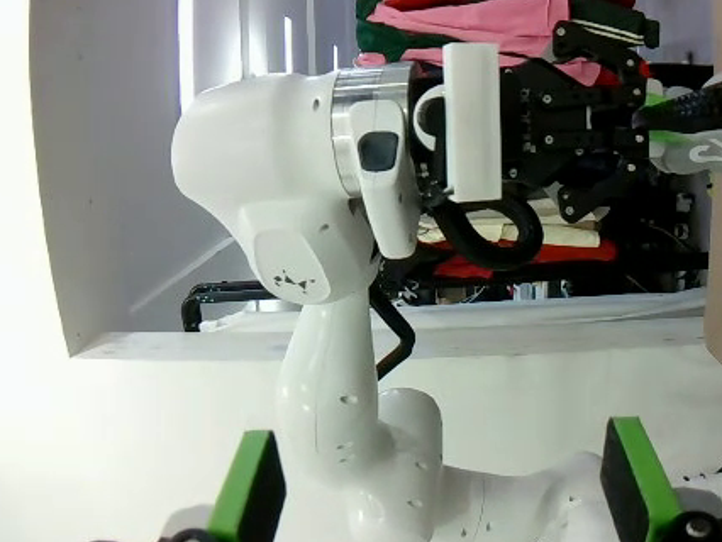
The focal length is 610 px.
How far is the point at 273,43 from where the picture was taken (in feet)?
15.12

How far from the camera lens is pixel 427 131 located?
1.084 feet

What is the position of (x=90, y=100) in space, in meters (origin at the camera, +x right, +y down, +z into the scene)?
(-1.069, -0.650, 2.188)

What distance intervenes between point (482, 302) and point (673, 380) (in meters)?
0.80

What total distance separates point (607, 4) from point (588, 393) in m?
1.21

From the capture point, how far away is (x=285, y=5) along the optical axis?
4.89 meters

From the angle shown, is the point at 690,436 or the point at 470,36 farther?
the point at 690,436

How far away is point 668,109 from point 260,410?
1.77 m

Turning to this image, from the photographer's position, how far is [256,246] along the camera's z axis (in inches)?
16.61

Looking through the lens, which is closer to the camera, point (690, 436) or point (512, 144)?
point (512, 144)

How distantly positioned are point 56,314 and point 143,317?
662 millimetres

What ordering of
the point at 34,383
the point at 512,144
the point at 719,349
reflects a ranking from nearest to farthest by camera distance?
the point at 512,144 → the point at 719,349 → the point at 34,383

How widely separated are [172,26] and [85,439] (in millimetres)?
2021

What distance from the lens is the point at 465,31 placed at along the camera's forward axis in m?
1.64

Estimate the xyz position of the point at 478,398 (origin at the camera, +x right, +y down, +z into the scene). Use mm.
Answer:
(360, 398, 1854)

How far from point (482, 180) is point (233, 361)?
1.72m

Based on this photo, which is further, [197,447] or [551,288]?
[551,288]

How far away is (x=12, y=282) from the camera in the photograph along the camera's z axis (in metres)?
1.94

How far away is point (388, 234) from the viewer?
35.0 cm

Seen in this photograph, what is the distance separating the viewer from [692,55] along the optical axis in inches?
97.39

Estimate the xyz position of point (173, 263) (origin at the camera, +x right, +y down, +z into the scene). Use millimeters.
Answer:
(-923, -35, 2938)

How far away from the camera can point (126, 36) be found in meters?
2.44

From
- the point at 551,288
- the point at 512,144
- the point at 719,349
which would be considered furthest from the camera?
the point at 551,288
